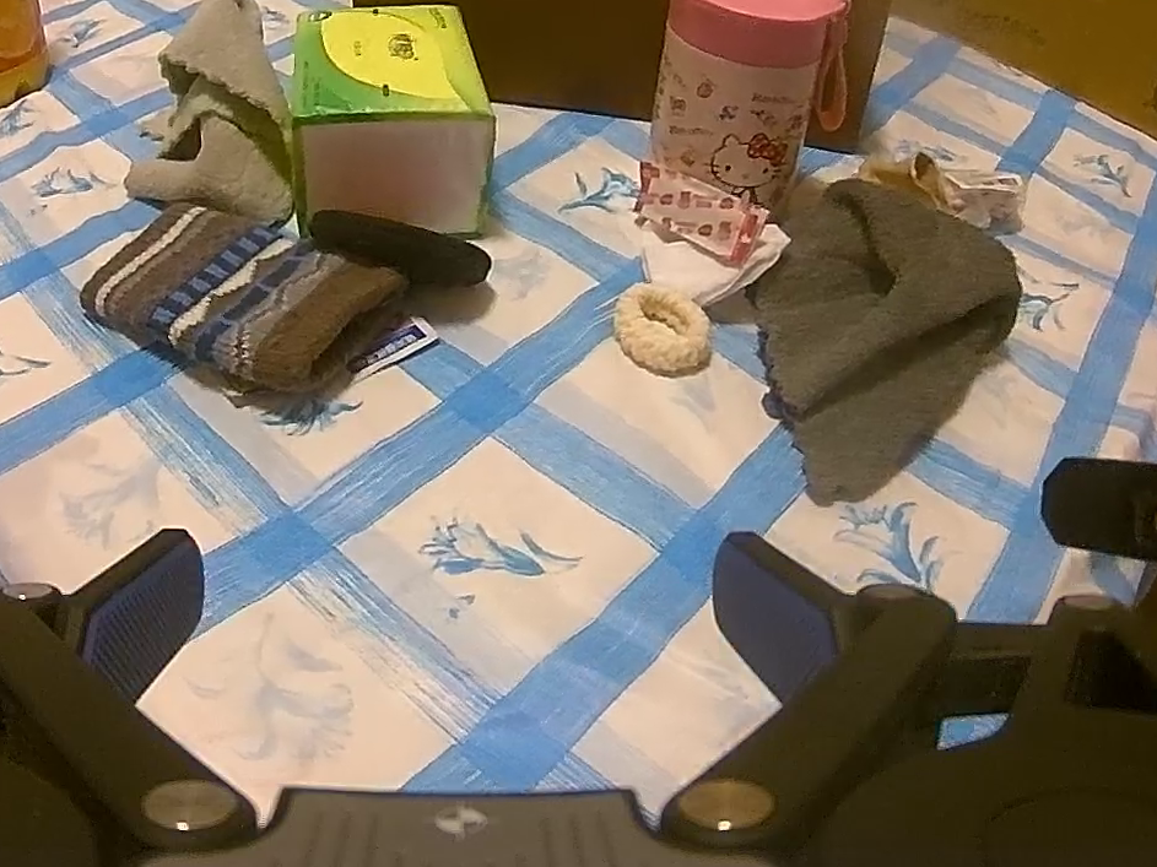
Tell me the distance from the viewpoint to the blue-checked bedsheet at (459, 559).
33.3 cm
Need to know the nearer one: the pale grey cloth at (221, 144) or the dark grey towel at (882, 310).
the dark grey towel
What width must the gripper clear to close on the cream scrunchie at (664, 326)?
4.4 cm
